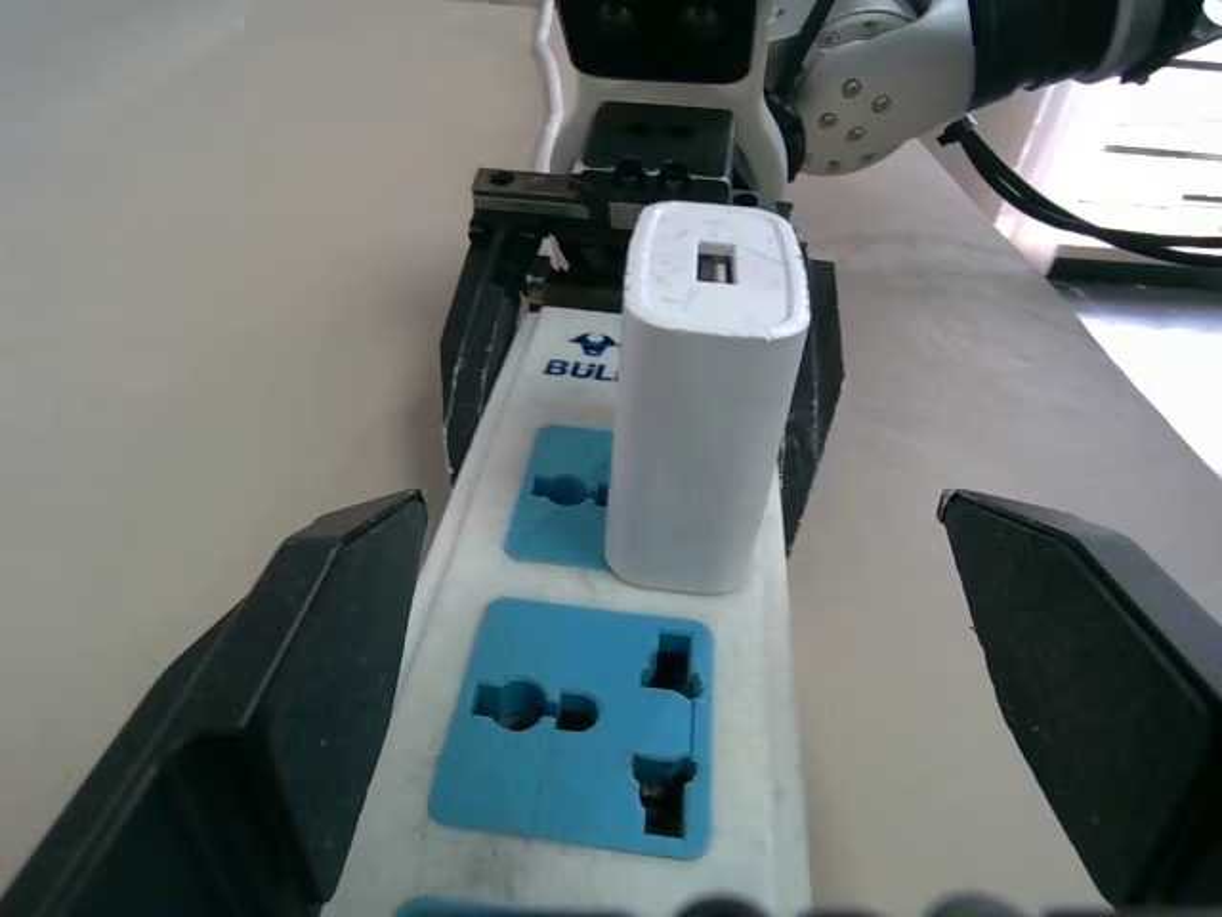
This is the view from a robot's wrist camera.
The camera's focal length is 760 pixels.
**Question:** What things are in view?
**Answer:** Charger, power strip, robot arm, grippers, table

**Question:** If you measured the white charger at (707, 392) with a tape, what would you get along its longest side?
**Answer:** 6.3 cm

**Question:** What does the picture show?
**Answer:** A gripper's camera looks down at a white charger plugged into a power strip with blue sockets, with another robot gripper at the strip's far end.

**Question:** Find the true width of the white charger at (707, 392).
**Answer:** 2.4 cm

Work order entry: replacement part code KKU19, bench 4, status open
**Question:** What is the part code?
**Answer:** KKU19

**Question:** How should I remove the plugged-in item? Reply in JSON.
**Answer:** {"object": "white charger", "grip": "hold firmly by its sides", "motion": "pull straight out of the socket", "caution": "steady the power strip and avoid twisting"}

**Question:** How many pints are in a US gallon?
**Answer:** There are 8 US pints in a US gallon.

